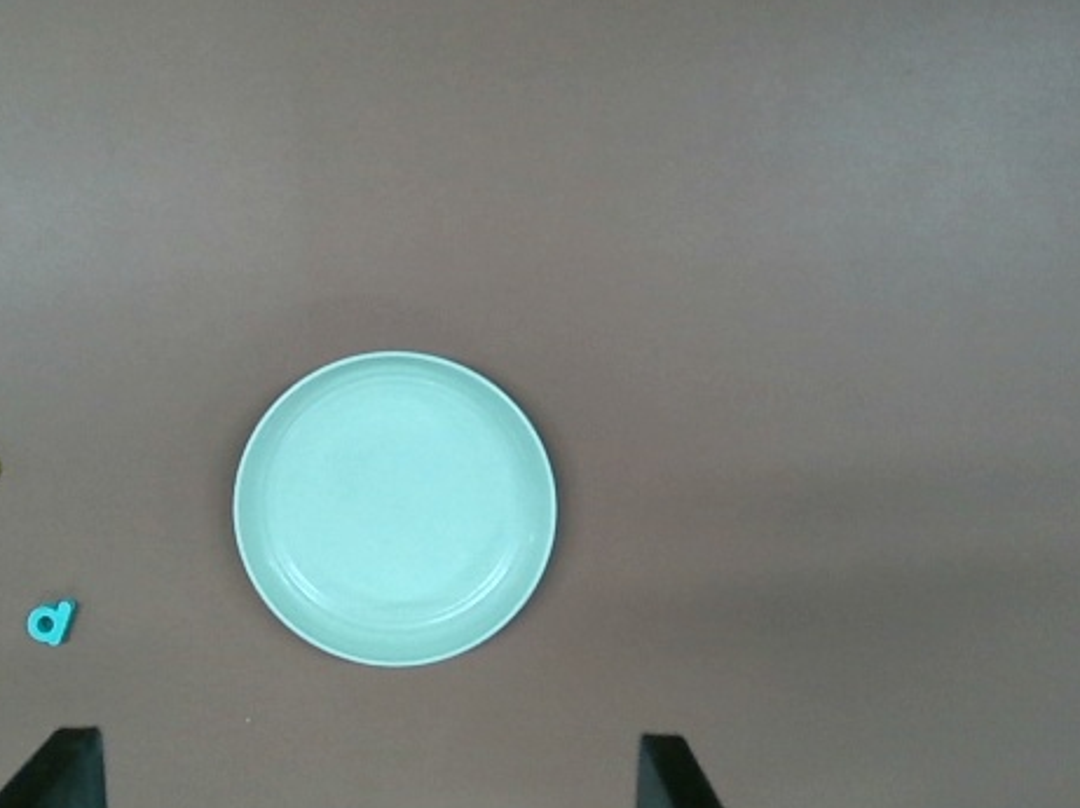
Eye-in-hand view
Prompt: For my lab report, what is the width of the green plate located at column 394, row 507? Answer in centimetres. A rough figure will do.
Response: Maybe 20 cm.

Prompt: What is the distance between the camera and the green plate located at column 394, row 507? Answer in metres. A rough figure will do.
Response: It's about 0.58 m away.

